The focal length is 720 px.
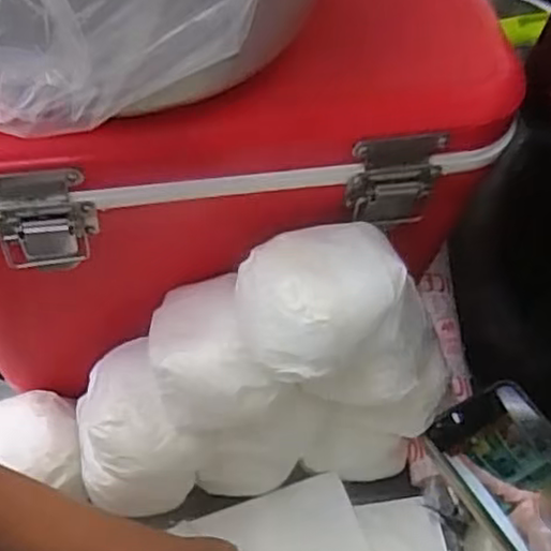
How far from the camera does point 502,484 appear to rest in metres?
0.454

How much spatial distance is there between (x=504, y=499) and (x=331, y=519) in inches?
4.95

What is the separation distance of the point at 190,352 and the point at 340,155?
12.4cm

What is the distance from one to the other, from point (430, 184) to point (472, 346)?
0.224 m

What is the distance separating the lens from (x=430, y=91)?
365mm

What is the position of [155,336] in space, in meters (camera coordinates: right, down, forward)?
(-0.066, 0.034, 0.391)

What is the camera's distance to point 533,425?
47.0cm

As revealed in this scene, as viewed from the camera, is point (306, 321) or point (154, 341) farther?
point (154, 341)

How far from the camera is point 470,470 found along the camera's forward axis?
45.7 centimetres

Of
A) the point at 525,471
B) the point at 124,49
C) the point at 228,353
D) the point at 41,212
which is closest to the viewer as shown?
the point at 124,49

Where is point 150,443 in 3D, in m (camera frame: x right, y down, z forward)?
(-0.071, 0.096, 0.400)

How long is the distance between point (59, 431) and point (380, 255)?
0.849ft

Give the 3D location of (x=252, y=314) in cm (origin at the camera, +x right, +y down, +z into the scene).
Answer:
(-1.2, 2.0, 35.2)

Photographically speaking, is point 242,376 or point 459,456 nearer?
point 242,376

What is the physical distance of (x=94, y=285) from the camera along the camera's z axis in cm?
39.0

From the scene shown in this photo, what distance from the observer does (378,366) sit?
387mm

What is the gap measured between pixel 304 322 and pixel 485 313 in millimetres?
259

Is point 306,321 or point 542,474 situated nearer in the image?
point 306,321

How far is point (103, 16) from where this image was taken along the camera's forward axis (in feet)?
0.817

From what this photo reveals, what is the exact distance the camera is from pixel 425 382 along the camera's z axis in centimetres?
42.8

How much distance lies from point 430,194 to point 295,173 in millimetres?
78

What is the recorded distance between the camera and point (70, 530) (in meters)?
0.388

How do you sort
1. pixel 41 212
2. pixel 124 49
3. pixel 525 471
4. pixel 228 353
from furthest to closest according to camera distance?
pixel 525 471 > pixel 228 353 > pixel 41 212 > pixel 124 49
